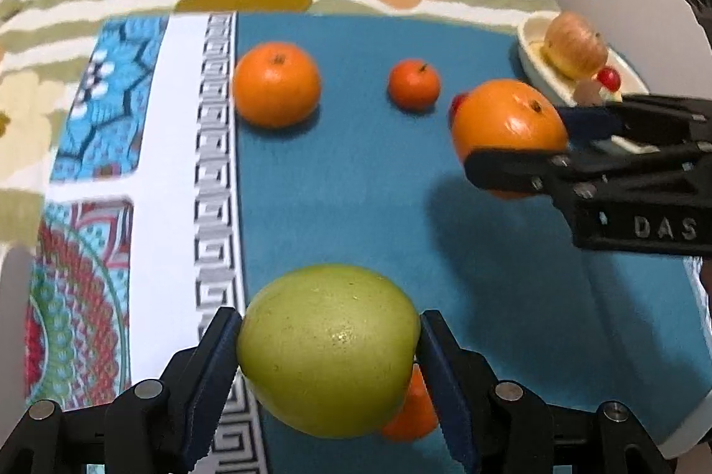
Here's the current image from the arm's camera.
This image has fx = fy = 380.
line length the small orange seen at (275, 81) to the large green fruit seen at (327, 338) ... 16.7 centimetres
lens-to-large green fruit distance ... 9.2 centimetres
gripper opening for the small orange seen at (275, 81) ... 5.4 centimetres
